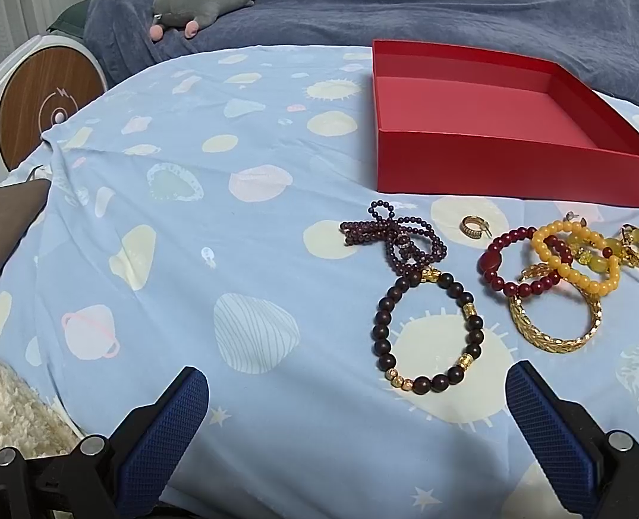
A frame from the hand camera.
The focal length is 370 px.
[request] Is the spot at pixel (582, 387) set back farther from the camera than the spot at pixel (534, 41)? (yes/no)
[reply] No.
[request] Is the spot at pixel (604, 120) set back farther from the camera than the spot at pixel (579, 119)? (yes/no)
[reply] No.
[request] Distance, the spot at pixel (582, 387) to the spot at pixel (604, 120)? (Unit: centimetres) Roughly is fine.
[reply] 28 cm.
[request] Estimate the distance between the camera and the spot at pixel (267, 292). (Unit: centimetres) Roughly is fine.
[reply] 19 cm.
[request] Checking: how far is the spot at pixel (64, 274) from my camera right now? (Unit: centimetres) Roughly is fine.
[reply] 20 cm.
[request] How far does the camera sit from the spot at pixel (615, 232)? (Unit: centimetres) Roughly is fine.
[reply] 20 cm.
